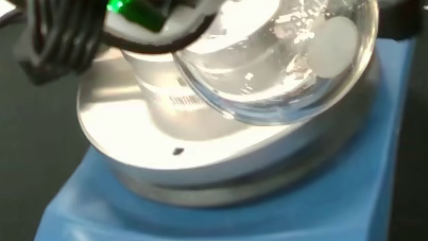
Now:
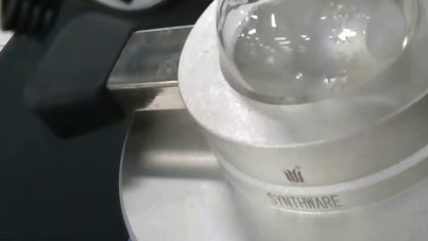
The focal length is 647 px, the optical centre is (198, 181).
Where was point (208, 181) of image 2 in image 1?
[134, 99]
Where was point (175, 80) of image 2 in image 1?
hidden
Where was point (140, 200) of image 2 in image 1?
[91, 115]
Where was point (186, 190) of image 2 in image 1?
[120, 106]
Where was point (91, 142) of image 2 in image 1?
[47, 125]
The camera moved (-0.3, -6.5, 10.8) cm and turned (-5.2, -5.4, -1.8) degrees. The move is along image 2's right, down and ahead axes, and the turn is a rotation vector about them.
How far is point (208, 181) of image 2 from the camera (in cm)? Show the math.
Match in image 1: (134, 99)
Lens distortion: small
Without the rotation = (134, 99) rotated by (5.2, 5.4, 1.8) degrees = (198, 38)
Shift in y = 38 − 181 = -143 px
Pixels from centre = 38 − 181 = -143 px
Depth = (focal length × move down − pixels from centre × move ahead) ÷ shift = (647 × (-6.5) − (-143) × 10.8) ÷ (-143) = (-4205.5 − (-1544.4)) ÷ (-143) = -2661.1 ÷ (-143) = 18.6 cm
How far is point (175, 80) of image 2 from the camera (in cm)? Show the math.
Match in image 1: hidden, so can't triangulate
Depth by eye ≈ 18.3 cm
